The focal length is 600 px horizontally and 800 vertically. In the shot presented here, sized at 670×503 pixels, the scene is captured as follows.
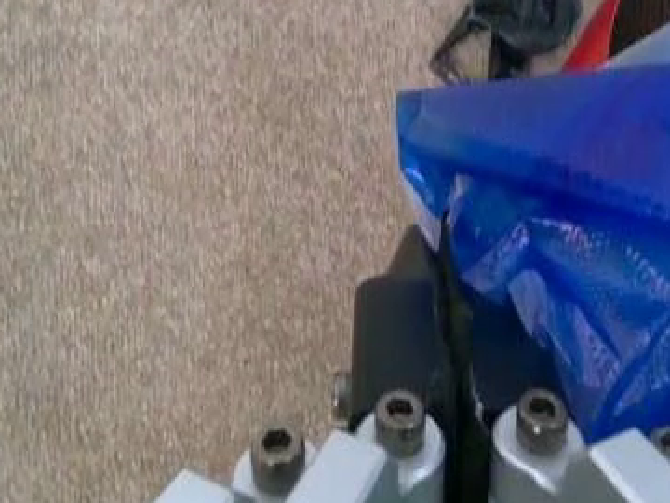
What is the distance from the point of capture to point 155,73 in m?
0.339

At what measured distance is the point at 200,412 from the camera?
12.02 inches

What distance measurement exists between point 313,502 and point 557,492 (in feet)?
0.113

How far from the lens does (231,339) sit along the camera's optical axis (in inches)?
12.39

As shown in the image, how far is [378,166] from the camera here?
34.4 cm

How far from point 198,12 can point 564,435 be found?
311 millimetres

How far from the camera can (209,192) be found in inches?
12.99

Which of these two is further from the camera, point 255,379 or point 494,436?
point 255,379

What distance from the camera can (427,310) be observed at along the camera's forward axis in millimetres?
111

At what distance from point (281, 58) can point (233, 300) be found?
4.30 inches

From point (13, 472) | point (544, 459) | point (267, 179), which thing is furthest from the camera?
point (267, 179)

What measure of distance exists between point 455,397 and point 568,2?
0.334 m

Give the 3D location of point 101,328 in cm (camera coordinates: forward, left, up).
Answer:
(30.9, 11.6, -2.9)

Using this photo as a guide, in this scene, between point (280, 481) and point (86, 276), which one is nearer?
point (280, 481)

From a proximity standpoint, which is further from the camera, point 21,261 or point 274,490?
point 21,261

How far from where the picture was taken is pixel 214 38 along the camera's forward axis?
0.348m

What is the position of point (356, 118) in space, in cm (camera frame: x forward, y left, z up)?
(34.8, -1.3, 5.7)

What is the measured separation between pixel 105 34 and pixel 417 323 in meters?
0.288

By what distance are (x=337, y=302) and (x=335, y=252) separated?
0.021 meters

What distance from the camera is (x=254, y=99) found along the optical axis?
0.343 meters

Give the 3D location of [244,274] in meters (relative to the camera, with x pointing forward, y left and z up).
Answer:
(0.323, 0.047, -0.009)

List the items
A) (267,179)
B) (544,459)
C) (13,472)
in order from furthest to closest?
1. (267,179)
2. (13,472)
3. (544,459)

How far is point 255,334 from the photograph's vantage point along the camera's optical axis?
31.7 cm
